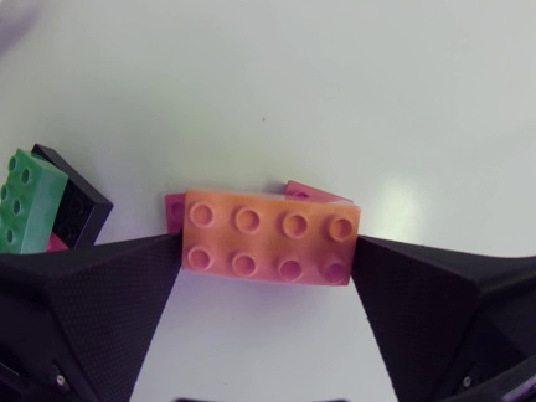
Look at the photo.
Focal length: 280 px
If you're looking at the small pink brick near (175, 199) in the image and want to look at the green brick near (32, 191) next, which way do you shift your gaze, right or left?
left

From the camera's view, which side of the green brick near (32, 191) should I push, left or right, to slide it away from the orange brick near (261, 237)?
right

In the camera image, which way does the gripper travel when it goes straight from the small pink brick near (175, 199) over to the orange brick near (261, 237): right or left?
right

